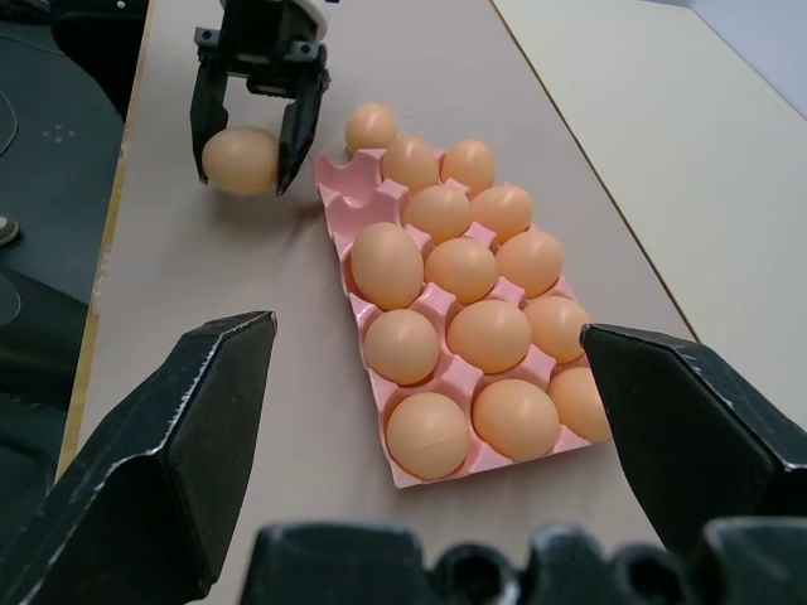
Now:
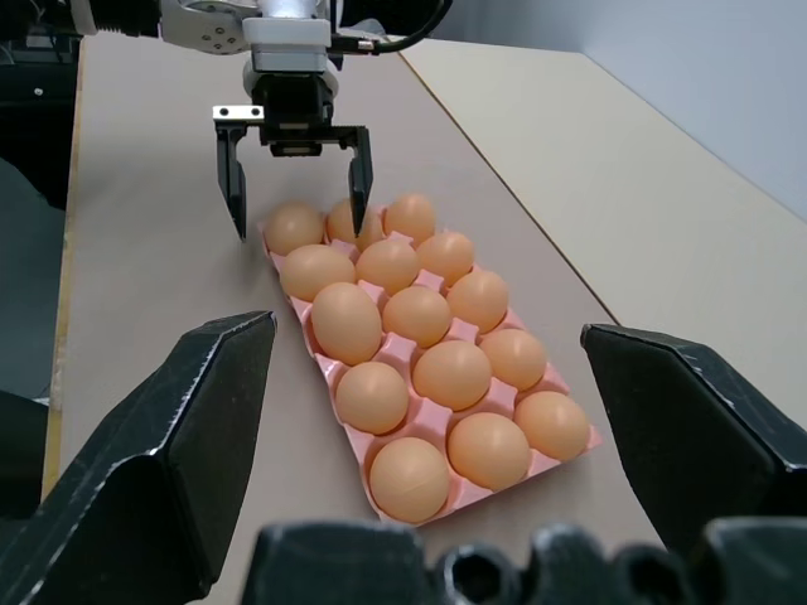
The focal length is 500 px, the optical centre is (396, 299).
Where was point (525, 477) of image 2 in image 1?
[550, 452]
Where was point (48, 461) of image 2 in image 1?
[81, 362]
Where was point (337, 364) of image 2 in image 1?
[370, 308]
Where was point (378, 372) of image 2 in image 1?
[411, 322]
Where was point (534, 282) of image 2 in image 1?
[592, 252]
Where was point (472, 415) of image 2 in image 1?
[503, 380]
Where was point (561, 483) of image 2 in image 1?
[587, 464]
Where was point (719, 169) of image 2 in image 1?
out of view
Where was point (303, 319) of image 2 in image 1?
[342, 257]
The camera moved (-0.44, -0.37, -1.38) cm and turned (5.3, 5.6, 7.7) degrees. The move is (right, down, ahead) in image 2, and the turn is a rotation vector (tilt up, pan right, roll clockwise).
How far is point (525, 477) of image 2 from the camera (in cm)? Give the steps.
Same point in image 1: (550, 452)
Lens distortion: small
Without the rotation = (550, 452) rotated by (-5.3, -5.6, -7.7) degrees = (524, 480)
Parallax in y = 480 - 477 = 3 px, too small to triangulate
Depth by eye ≈ 25.6 cm
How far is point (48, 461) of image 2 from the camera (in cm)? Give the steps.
Same point in image 1: (81, 362)
Lens distortion: small
Without the rotation = (81, 362) rotated by (-5.3, -5.6, -7.7) degrees = (16, 465)
Parallax in x = 16 - 48 = -32 px
Pixels from centre = 16 - 396 = -380 px
Depth = (focal length * move right - pixels from centre * move ahead) / parallax = (500 * (-0.44) - (-380) * (-1.38)) / (-32) = (-220 - 524.4) / (-32) = -744.4 / (-32) = 23.3 cm
